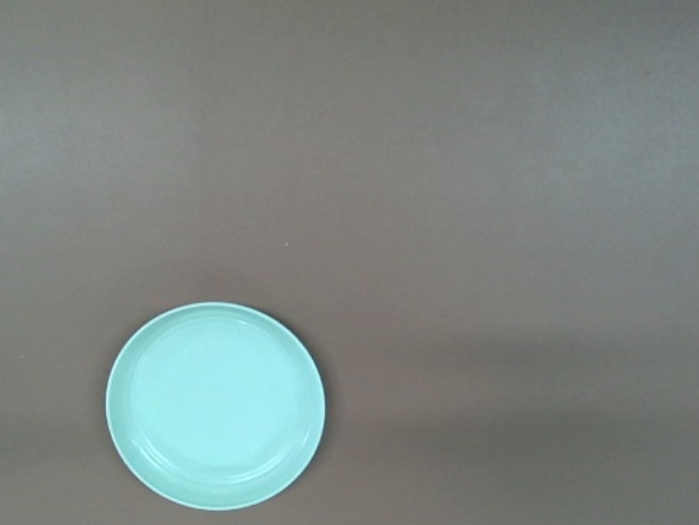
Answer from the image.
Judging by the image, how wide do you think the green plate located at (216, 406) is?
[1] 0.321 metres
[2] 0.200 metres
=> [2]
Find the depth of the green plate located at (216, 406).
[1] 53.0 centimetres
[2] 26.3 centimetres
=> [1]
